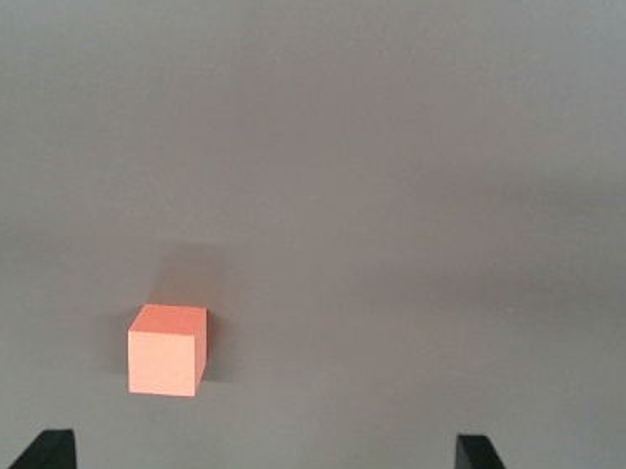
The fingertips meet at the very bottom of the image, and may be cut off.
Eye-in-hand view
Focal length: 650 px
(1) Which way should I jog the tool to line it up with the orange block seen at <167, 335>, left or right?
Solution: left
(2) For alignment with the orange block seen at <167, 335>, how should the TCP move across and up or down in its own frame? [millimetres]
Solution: left: 117 millimetres, then down: 99 millimetres
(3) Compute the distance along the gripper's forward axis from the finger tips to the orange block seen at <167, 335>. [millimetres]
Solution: 408 millimetres
